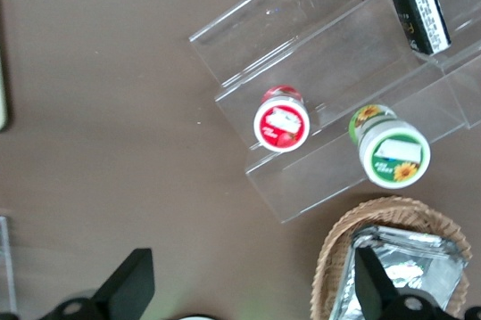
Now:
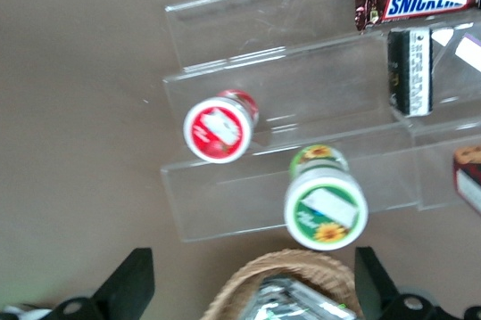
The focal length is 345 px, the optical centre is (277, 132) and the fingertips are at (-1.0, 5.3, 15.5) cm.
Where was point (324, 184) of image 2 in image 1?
[387, 136]
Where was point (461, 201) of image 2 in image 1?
out of view
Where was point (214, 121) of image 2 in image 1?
[277, 118]
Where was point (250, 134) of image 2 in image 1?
[308, 118]
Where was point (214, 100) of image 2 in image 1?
[270, 101]
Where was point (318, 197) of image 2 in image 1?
[386, 147]
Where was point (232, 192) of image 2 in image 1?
[307, 170]
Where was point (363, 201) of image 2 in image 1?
[423, 137]
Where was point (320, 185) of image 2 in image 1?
[385, 137]
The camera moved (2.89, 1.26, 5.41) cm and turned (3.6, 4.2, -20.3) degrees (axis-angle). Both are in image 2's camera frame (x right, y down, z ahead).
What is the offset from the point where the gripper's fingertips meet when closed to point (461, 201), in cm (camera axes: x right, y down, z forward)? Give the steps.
Match in image 1: out of view, so can't triangulate
Depth by eye: about 31.0 cm
Right of the camera: about 16.8 cm
Down from the camera: about 6.3 cm
From the fingertips = (right, down, depth) - fingertips = (16.8, 6.3, 31.0) - (-1.0, 5.3, 15.5) = (17.8, 1.0, 15.5) cm
Between the fingers? no
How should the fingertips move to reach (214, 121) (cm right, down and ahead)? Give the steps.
Match in image 1: (277, 118)
Lens distortion: small
Corrected for the turn = (277, 118) rotated by (-3.6, -4.2, 20.3) degrees = (253, 136)
Parallax in x = 253 - 214 = 39 px
Pixels from centre = 253 - 277 = -24 px
Depth = (focal length * move right - pixels from centre * move ahead) / parallax = (345 * 2.89 - (-24) * 5.41) / 39 = (997.05 - (-129.84)) / 39 = 1126.89 / 39 = 28.9 cm
Right of the camera = (x - centre x) * depth / focal length = (214 - 277) * 28.9 / 345 = -5.3 cm
Down from the camera = (y - centre y) * depth / focal length = (121 - 132) * 28.9 / 345 = -0.9 cm
From the fingertips = (right, down, depth) - fingertips = (-5.3, -0.9, 28.9) - (-1.0, 5.3, 15.5) = (-4.3, -6.2, 13.4) cm
Between the fingers? no
